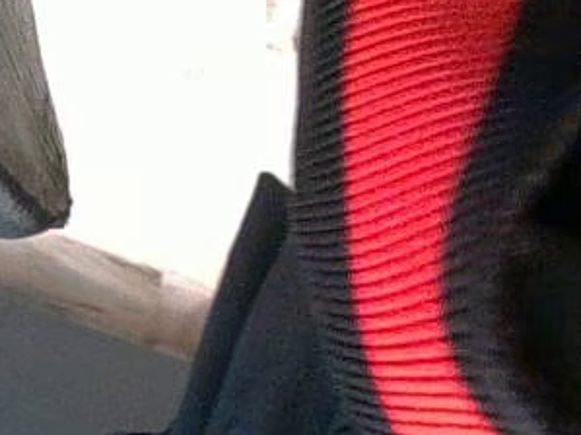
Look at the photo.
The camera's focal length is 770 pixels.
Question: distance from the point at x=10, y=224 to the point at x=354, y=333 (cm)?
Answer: about 4.7 cm

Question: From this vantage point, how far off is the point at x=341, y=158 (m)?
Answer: about 0.064 m

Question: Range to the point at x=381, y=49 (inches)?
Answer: about 2.5 in

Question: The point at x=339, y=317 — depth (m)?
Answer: about 0.065 m

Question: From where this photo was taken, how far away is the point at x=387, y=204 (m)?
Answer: about 0.061 m

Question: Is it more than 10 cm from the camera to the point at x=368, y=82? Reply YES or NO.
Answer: NO

